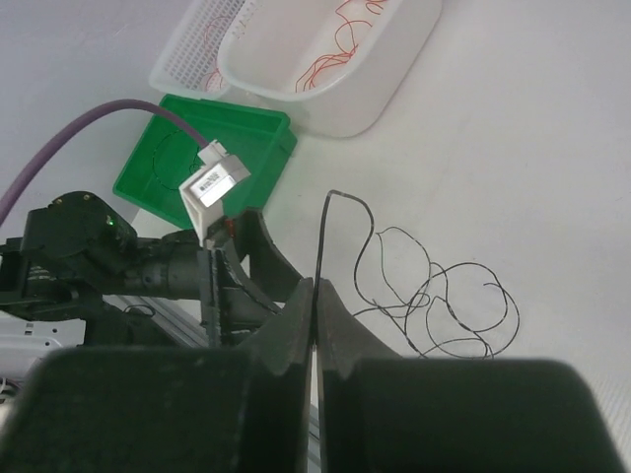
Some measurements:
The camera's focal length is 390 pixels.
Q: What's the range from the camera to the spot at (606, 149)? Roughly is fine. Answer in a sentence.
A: The distance between the lens and the spot at (606, 149) is 18 inches.
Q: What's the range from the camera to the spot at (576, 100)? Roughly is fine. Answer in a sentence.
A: The distance between the lens and the spot at (576, 100) is 19 inches.
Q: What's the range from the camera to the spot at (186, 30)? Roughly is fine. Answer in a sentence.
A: The distance between the lens and the spot at (186, 30) is 32 inches.
